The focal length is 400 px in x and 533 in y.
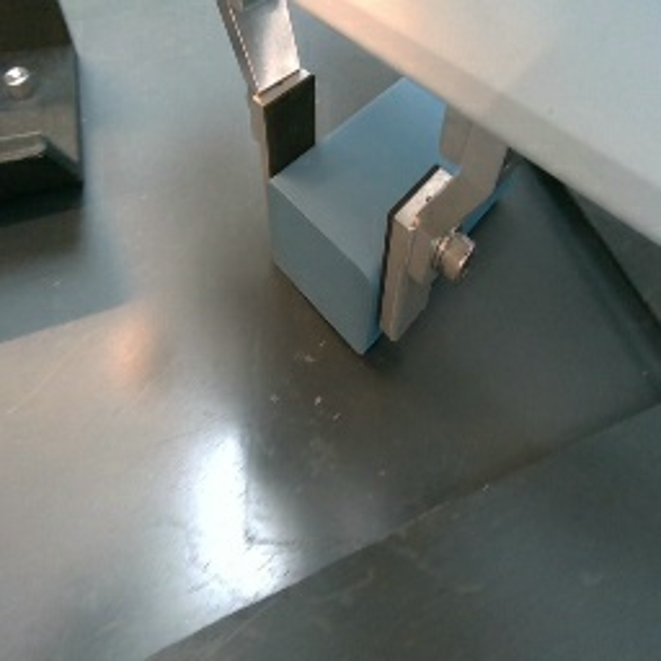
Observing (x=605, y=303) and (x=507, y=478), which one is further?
(x=605, y=303)

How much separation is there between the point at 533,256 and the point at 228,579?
15.3cm

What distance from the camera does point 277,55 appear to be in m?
0.130

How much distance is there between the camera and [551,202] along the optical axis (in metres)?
0.188

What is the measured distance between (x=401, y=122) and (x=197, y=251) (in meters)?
0.090

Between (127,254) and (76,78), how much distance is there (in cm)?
9.1

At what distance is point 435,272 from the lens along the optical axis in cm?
11.5

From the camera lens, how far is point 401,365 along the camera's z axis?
5.86 inches

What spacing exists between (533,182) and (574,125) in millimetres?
148

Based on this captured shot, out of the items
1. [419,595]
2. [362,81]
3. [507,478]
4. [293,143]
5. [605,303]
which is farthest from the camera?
[362,81]

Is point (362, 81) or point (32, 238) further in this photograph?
point (362, 81)

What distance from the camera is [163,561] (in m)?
0.118

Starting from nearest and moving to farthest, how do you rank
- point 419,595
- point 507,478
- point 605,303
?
point 419,595 → point 507,478 → point 605,303

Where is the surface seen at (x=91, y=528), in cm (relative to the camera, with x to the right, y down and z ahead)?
(-7.0, 4.5, 12.0)

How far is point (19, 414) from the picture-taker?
5.21 inches

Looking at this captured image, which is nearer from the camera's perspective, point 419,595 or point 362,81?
point 419,595

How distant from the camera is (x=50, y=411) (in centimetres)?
13.4

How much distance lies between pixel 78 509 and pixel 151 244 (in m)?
0.080

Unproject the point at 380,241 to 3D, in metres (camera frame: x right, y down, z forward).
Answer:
(0.018, -0.021, 0.128)

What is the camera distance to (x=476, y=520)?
0.367 feet

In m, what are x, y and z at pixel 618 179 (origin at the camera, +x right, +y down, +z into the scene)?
(0.045, -0.017, 0.061)

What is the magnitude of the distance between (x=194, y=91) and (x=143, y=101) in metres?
0.026

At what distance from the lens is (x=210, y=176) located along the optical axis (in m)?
0.182
